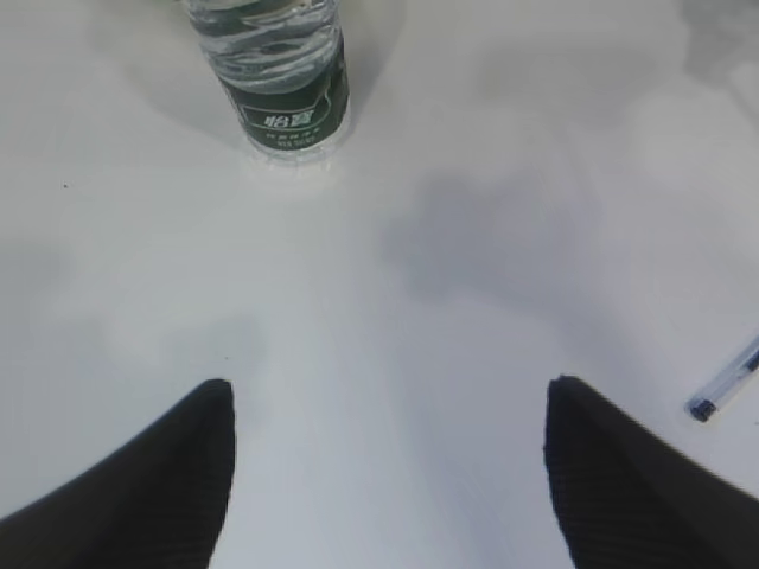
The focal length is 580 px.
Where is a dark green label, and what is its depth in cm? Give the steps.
Location: (286, 121)
Edges: (240, 120), (348, 89)
Size in pixels = √((348 − 240)² + (120 − 89)²) = 112 px
Actual size ≈ 5.6 cm
Depth = focal length × actual size ÷ size in pixels = 580 × 5.6 ÷ 112 = 29.0 cm
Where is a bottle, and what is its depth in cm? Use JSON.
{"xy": [275, 52], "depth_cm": 23.2}
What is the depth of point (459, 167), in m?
0.329
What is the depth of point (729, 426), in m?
0.292
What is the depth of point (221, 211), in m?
0.323
